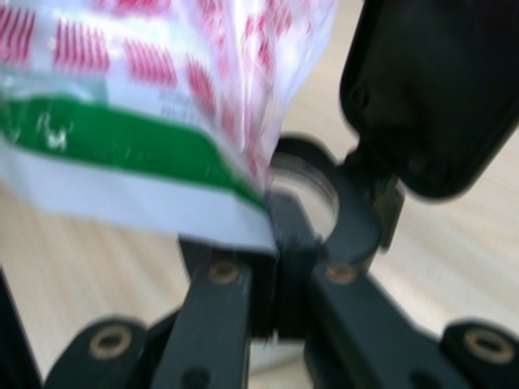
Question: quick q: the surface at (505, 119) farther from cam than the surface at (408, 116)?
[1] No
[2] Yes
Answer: [1] No

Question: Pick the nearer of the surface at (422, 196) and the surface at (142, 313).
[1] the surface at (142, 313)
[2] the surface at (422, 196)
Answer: [2] the surface at (422, 196)

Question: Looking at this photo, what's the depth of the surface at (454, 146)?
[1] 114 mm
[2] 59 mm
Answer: [1] 114 mm

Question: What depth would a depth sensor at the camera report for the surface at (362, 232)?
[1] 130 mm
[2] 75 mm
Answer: [1] 130 mm

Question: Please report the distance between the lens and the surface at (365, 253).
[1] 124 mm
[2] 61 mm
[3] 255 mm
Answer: [1] 124 mm

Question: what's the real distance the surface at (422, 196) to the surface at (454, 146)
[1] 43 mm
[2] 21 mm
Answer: [2] 21 mm

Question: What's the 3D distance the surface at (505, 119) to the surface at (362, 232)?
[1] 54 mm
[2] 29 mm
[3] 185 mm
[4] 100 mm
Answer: [1] 54 mm

